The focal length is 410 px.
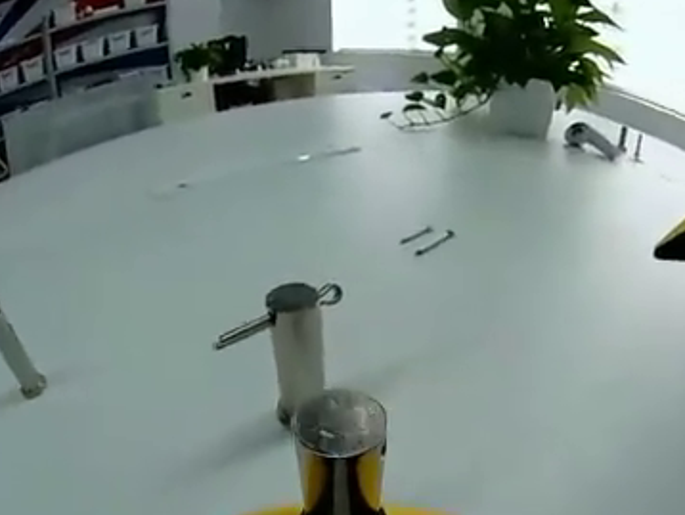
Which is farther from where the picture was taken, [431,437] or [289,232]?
[289,232]

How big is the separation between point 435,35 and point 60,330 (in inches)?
32.51

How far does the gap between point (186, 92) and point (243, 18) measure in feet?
9.098

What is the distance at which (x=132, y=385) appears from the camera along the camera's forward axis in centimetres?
18.6

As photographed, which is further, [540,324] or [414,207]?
[414,207]

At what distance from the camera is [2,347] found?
0.156 meters

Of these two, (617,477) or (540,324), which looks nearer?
(617,477)

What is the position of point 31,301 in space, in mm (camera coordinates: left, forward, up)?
(256, 261, -23)

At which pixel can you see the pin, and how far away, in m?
[339, 479], 0.075 m

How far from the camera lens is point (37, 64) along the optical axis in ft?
10.990

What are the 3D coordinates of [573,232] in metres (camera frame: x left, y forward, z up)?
(-0.227, 0.356, 0.033)

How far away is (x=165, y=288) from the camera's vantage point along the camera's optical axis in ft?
0.880

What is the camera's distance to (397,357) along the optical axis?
0.207 metres

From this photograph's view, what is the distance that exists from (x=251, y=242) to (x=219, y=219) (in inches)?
2.65

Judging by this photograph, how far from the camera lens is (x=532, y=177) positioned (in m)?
0.504

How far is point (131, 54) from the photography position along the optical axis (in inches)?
157.13

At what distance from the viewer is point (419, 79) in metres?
0.808

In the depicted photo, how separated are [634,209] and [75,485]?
2.064 ft
